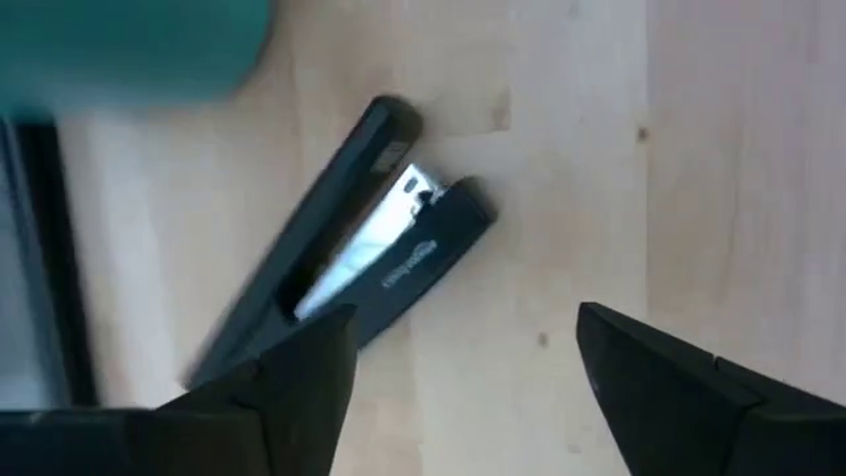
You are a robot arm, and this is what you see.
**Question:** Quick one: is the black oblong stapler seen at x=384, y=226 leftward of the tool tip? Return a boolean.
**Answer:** true

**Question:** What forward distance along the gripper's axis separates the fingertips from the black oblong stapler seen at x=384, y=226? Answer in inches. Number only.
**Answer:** 2.1

